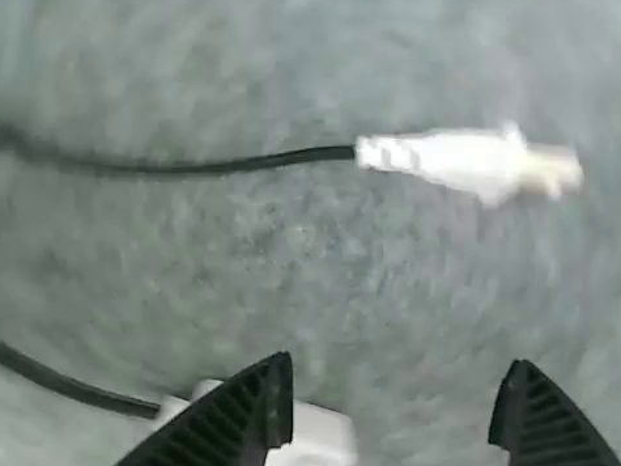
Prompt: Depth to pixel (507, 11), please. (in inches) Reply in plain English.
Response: Around 5.9in.

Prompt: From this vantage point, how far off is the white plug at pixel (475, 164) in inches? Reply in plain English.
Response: 6.5in from the camera.

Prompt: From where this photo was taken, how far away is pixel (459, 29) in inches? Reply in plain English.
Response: About 5.9in.

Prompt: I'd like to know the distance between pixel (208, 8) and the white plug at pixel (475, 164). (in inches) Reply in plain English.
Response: About 3.2in.

